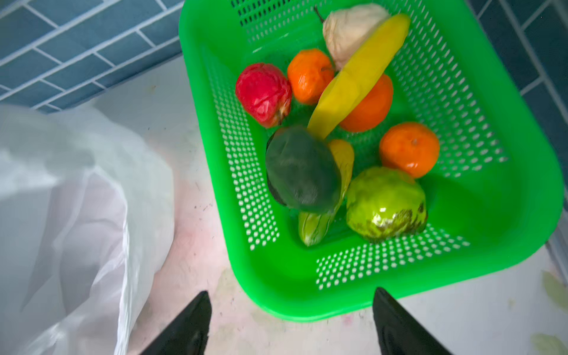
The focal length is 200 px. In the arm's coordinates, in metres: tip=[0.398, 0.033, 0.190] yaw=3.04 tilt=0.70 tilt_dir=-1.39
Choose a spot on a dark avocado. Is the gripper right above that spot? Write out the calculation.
Dark avocado: at (302, 170)
Going straight down, the gripper lands at: (315, 254)
Gap right in the image ≈ 0.001 m
Gap up in the image ≈ 0.073 m
Image right, in the arm's axes = (cos(yaw), sin(yaw)) = (cos(3.04), sin(3.04)) = (-0.995, 0.101)
Image up, in the arm's axes = (-sin(yaw), cos(yaw)) = (-0.101, -0.995)
Move = gap right × image right + gap up × image up = 0.001 × (-0.995, 0.101) + 0.073 × (-0.101, -0.995) = (-0.008, -0.073) m
Goal = tip + move = (0.398, 0.033) + (-0.008, -0.073) = (0.390, -0.040) m
Length of the move = √((-0.008)² + (-0.073)²) = 0.073 m
Lined up (within 0.02 m)? 0.073 ≥ 0.02, so no
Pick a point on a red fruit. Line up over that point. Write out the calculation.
Red fruit: at (264, 93)
Going straight down, the gripper lands at: (315, 254)
Gap right in the image ≈ -0.050 m
Gap up in the image ≈ 0.178 m
Image right, in the arm's axes = (cos(yaw), sin(yaw)) = (cos(3.04), sin(3.04)) = (-0.995, 0.101)
Image up, in the arm's axes = (-sin(yaw), cos(yaw)) = (-0.101, -0.995)
Move = gap right × image right + gap up × image up = -0.050 × (-0.995, 0.101) + 0.178 × (-0.101, -0.995) = (0.032, -0.182) m
Goal = tip + move = (0.398, 0.033) + (0.032, -0.182) = (0.430, -0.149) m
Length of the move = √(0.032² + (-0.182)²) = 0.185 m
Lined up before the move (within 0.02 m)? 0.185 ≥ 0.02, so no
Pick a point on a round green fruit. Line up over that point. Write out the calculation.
Round green fruit: at (385, 203)
Going straight down, the gripper lands at: (315, 254)
Gap right in the image ≈ 0.071 m
Gap up in the image ≈ 0.050 m
Image right, in the arm's axes = (cos(yaw), sin(yaw)) = (cos(3.04), sin(3.04)) = (-0.995, 0.101)
Image up, in the arm's axes = (-sin(yaw), cos(yaw)) = (-0.101, -0.995)
Move = gap right × image right + gap up × image up = 0.071 × (-0.995, 0.101) + 0.050 × (-0.101, -0.995) = (-0.076, -0.043) m
Goal = tip + move = (0.398, 0.033) + (-0.076, -0.043) = (0.322, -0.010) m
Length of the move = √((-0.076)² + (-0.043)²) = 0.087 m
Lined up before the move (within 0.02 m)? 0.087 ≥ 0.02, so no
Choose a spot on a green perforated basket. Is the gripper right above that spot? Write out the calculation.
Green perforated basket: at (522, 184)
Going straight down, the gripper lands at: (315, 254)
Gap right in the image ≈ 0.168 m
Gap up in the image ≈ 0.060 m
Image right, in the arm's axes = (cos(yaw), sin(yaw)) = (cos(3.04), sin(3.04)) = (-0.995, 0.101)
Image up, in the arm's axes = (-sin(yaw), cos(yaw)) = (-0.101, -0.995)
Move = gap right × image right + gap up × image up = 0.168 × (-0.995, 0.101) + 0.060 × (-0.101, -0.995) = (-0.173, -0.043) m
Goal = tip + move = (0.398, 0.033) + (-0.173, -0.043) = (0.225, -0.010) m
Length of the move = √((-0.173)² + (-0.043)²) = 0.178 m
Lined up (within 0.02 m)? 0.178 ≥ 0.02, so no
